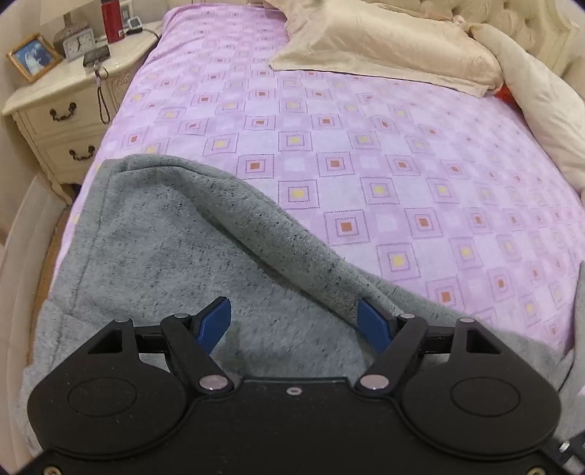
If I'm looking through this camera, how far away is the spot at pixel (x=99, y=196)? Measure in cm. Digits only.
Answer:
23.6
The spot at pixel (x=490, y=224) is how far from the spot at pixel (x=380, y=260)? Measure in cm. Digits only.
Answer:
18.6
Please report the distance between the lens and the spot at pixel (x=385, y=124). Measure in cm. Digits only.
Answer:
36.3
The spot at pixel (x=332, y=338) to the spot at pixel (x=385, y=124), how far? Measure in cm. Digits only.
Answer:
32.3
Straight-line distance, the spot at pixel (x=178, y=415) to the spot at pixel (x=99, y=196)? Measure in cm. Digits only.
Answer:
28.1
